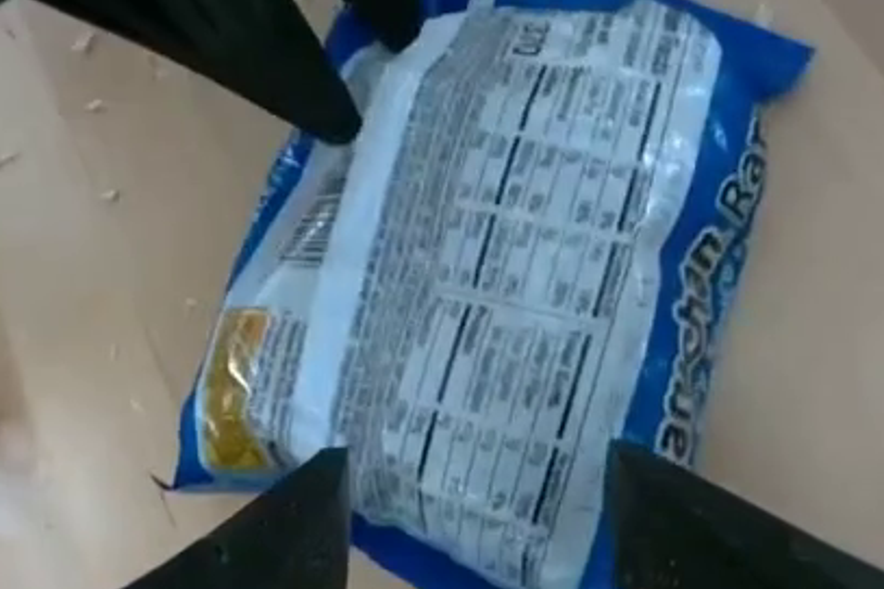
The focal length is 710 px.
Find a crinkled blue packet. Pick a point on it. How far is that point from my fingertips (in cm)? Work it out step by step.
Where the fingertips would meet: at (472, 490), depth: about 10.9 cm
Crinkled blue packet: at (481, 290), depth: about 15.1 cm
Ahead = object depth - fingertip depth = 15.1 - 10.9 = 4.2 cm
Right of the fingertips: about 0.6 cm
Down from the fingertips: about -3.6 cm
Distance = sqrt(ahead^2 + right^2 + down^2) = sqrt(4.2^2 + 0.6^2 + (-3.6)^2) = 5.6 cm
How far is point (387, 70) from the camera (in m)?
0.171
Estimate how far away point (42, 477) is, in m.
0.212
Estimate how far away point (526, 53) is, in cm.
16.3
